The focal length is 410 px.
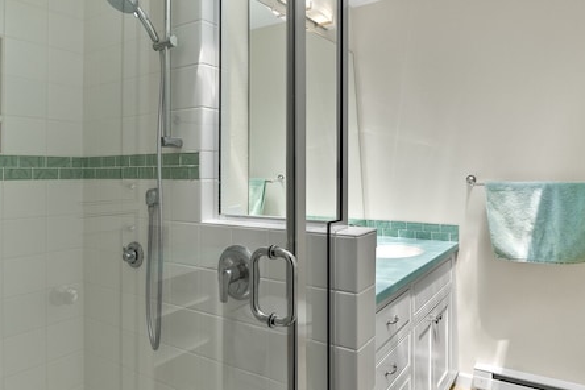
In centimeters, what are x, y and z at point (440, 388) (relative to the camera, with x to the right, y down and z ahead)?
(69, 89, 192)

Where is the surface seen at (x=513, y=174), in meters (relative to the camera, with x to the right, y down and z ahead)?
(1.08, -0.10, 1.95)

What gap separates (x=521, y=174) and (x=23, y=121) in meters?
1.98

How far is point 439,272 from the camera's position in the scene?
1.89 metres

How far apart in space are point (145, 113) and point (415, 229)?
173cm

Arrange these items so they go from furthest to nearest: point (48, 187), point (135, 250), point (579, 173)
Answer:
point (579, 173) > point (135, 250) > point (48, 187)

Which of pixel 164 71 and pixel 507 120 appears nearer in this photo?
pixel 164 71

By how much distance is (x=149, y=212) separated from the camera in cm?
87

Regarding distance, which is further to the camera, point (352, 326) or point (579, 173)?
point (579, 173)

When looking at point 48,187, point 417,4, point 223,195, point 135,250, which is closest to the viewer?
point 48,187

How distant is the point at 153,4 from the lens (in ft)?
2.74

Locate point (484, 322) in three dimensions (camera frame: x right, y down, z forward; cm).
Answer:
(98, 64, 207)

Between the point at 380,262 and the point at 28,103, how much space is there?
4.41ft

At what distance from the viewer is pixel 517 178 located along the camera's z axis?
1.94 meters

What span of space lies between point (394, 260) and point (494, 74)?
3.56 feet

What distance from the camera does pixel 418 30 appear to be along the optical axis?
7.19 ft

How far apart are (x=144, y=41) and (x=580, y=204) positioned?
1.82m

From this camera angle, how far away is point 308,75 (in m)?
1.17

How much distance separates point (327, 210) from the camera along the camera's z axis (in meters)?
1.28

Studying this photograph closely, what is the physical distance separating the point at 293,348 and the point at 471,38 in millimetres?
1776

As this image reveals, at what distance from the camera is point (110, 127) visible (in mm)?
777

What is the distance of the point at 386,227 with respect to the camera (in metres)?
2.32

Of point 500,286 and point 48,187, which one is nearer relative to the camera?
point 48,187
